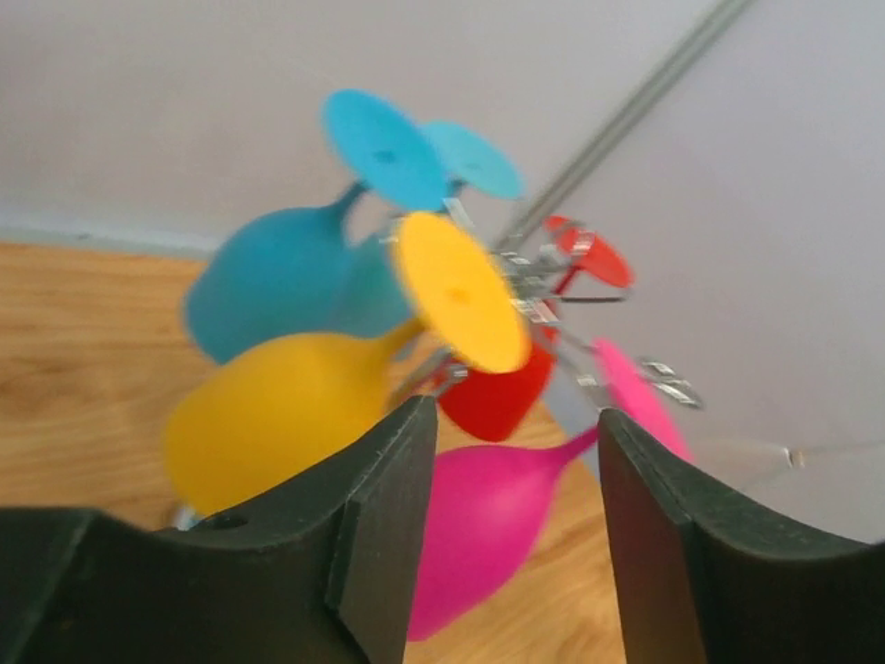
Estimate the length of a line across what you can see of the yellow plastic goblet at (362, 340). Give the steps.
Real span: about 17.8 cm
Edges: (165, 435), (500, 274)
Apparent span = sqrt((500 - 165)^2 + (435 - 274)^2) = 372 px
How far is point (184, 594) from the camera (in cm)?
4.5
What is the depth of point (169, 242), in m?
0.638
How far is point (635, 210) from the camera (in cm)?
94.6
